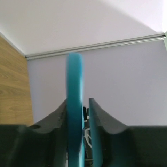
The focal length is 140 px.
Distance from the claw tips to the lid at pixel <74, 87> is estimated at 2 inches.
